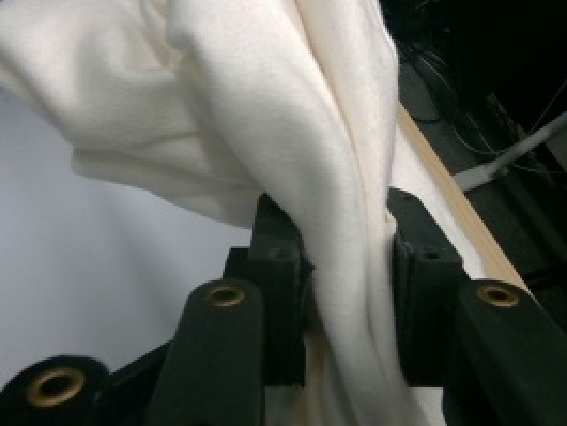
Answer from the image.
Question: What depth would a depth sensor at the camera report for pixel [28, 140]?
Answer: About 26.2 centimeters.

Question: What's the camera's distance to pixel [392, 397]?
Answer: The camera is 8.5 centimeters from pixel [392, 397].

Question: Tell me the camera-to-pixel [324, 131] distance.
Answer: 8.1 centimeters.

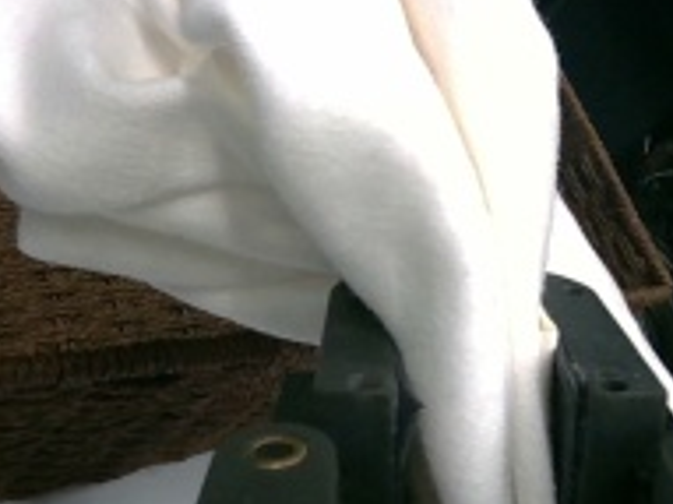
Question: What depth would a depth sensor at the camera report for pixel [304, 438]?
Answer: About 7.1 centimeters.

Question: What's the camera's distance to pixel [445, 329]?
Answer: The camera is 8.3 centimeters from pixel [445, 329].

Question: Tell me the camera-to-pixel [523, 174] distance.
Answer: 9.2 centimeters.

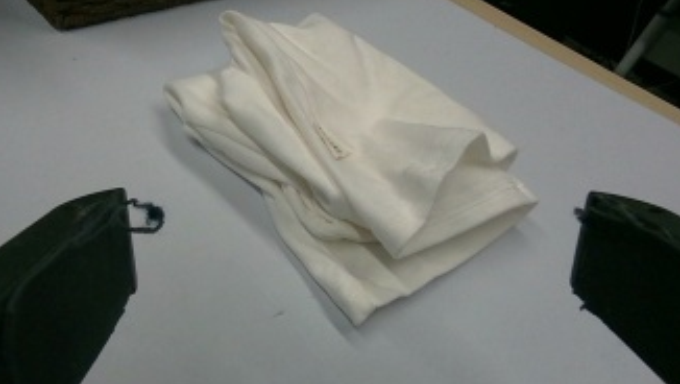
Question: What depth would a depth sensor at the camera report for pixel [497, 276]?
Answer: About 24.8 centimeters.

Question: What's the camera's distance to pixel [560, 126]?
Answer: The camera is 36.2 centimeters from pixel [560, 126].

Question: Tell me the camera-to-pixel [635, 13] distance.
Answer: 152.7 centimeters.

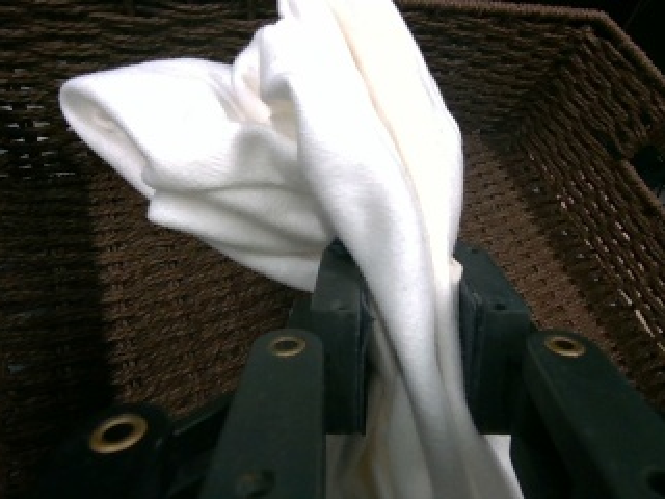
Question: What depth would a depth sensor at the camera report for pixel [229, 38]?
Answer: About 22.2 centimeters.

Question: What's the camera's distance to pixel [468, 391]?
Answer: The camera is 7.9 centimeters from pixel [468, 391].

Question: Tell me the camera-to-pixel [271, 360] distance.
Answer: 6.5 centimeters.

